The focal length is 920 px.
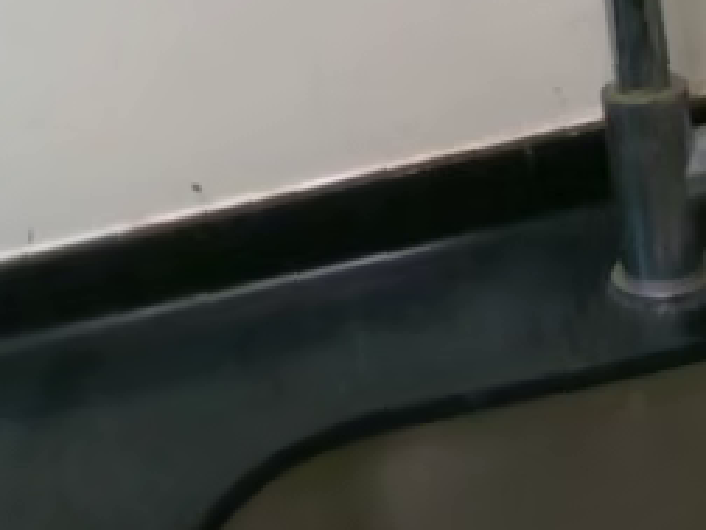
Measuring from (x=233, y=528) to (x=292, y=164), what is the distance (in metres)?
0.21

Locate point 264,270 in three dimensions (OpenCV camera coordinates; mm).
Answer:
(-48, 3, 509)

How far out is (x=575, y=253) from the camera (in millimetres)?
462

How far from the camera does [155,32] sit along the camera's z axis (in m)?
0.46

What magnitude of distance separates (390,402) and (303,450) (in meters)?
0.04

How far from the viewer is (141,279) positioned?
1.675ft

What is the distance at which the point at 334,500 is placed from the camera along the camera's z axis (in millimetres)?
384

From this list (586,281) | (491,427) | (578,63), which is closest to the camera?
(491,427)

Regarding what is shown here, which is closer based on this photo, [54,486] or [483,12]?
[54,486]

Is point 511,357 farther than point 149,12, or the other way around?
point 149,12

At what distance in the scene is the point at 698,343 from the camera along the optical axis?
1.244ft

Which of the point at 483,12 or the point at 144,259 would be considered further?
the point at 144,259

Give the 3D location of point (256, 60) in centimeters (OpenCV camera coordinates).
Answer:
(-4.9, -10.5, 46.7)

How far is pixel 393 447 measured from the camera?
0.39m

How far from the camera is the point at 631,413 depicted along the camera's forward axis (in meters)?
0.38

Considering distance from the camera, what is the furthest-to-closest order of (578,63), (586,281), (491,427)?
(578,63)
(586,281)
(491,427)

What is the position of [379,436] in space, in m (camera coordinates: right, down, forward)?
(0.012, 0.070, 0.383)

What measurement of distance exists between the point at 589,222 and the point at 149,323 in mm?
242

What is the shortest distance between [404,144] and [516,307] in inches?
4.50

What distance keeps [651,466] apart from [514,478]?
0.194ft

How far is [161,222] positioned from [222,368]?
0.10 meters

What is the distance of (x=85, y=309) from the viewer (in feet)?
1.70

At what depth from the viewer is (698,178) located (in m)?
0.39
